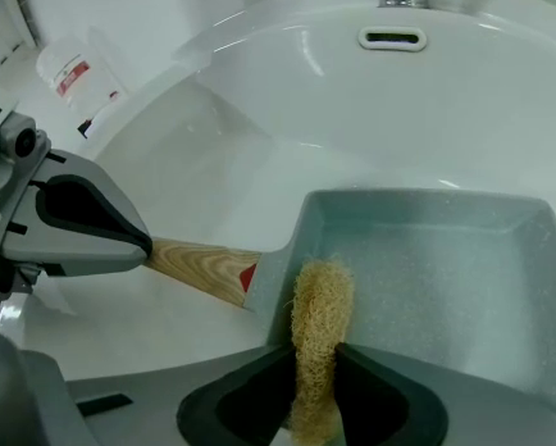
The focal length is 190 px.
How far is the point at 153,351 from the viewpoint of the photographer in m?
0.174

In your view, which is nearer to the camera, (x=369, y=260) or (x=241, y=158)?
(x=369, y=260)

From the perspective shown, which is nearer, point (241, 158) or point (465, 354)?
point (465, 354)

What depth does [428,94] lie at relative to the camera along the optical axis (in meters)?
0.113

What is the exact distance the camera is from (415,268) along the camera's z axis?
114mm

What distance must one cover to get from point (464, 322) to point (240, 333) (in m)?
0.169

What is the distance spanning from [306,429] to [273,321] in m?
0.067

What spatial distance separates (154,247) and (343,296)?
5.95 inches

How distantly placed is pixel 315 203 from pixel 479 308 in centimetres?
14.8

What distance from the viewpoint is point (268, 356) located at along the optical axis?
7.4 centimetres

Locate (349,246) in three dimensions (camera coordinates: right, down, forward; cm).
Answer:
(5.6, 1.8, 14.5)

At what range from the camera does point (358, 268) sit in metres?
0.133

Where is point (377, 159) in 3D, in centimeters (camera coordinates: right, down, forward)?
(10.0, -6.8, 18.1)

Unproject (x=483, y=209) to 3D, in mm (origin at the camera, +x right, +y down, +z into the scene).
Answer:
(158, -17, 101)

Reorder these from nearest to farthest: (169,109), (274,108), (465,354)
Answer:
1. (465,354)
2. (274,108)
3. (169,109)

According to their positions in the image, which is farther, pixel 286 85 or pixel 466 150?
pixel 286 85

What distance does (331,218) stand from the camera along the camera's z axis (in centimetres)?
16.5

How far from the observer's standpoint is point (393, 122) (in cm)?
14.8

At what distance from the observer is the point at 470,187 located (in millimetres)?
123

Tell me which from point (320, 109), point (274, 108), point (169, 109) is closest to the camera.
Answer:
point (320, 109)

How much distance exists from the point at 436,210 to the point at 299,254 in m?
0.115

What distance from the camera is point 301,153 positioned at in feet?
0.772

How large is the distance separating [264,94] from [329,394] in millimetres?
295
